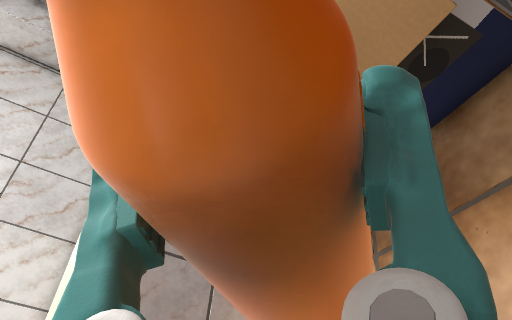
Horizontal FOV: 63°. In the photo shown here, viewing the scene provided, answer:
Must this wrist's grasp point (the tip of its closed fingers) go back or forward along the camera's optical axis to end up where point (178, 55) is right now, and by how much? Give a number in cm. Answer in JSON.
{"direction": "back", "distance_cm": 6.9}

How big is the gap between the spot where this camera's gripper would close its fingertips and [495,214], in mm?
437

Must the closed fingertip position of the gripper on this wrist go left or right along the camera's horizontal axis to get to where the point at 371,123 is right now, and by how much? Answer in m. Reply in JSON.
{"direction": "right", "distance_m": 0.027}

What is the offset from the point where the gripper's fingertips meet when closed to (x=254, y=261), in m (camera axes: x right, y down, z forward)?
(0.000, 0.030, -0.036)

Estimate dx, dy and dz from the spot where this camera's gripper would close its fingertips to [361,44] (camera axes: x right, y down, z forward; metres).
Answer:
(0.113, -0.114, 0.326)

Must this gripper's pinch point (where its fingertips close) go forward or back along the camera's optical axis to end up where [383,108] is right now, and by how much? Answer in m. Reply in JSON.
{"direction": "back", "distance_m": 0.023}

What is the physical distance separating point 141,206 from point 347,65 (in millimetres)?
43

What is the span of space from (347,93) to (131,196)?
40 millimetres

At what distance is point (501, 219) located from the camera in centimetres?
45.5

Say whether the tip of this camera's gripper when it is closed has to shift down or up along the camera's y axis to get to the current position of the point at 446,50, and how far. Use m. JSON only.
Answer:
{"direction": "up", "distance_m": 0.125}

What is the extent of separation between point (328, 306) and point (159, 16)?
9.9 cm

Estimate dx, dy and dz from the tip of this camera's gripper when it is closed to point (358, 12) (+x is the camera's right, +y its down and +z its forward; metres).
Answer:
(0.106, -0.143, 0.311)

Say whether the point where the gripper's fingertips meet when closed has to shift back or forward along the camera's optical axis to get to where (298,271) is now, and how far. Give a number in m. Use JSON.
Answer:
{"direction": "back", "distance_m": 0.027}

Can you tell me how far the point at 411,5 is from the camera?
408 mm

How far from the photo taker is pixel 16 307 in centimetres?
111.5

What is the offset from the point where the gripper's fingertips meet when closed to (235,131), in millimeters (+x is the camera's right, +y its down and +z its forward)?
(-3, 5, -63)

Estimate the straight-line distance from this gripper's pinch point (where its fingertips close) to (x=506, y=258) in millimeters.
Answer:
419

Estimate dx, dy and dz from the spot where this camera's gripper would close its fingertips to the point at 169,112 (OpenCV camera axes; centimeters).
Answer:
(-1.2, 0.3, -6.5)

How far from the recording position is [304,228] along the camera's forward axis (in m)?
0.082

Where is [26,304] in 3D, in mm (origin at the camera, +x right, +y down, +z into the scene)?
(-617, 388, 1131)
